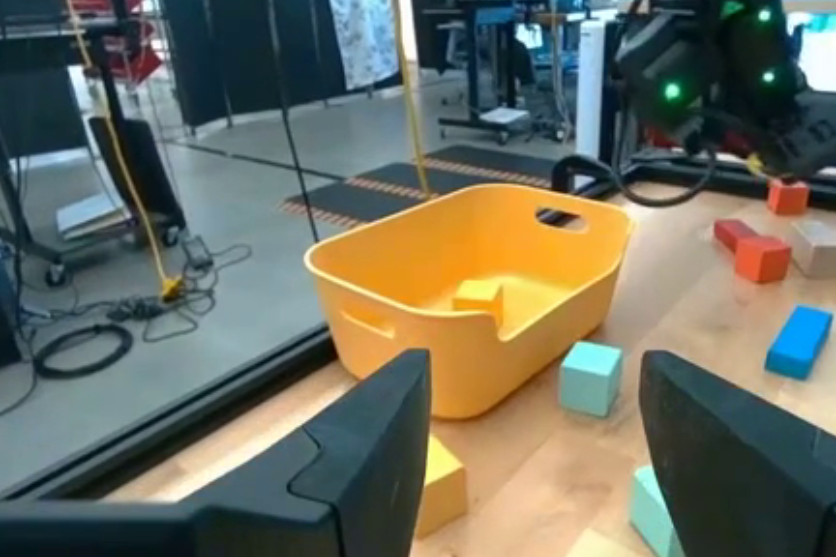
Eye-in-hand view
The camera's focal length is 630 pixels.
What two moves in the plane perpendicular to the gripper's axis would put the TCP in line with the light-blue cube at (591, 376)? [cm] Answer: 5.3 centimeters right, then 11.7 centimeters down
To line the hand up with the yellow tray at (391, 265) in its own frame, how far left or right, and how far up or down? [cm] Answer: 7.3 centimeters left, then 8.9 centimeters down
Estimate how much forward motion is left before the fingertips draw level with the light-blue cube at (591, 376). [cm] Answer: 21.9 centimeters
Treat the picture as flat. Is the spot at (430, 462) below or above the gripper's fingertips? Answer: below
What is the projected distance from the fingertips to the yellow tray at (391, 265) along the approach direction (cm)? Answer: 33.0 centimeters
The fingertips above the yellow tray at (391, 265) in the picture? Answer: no
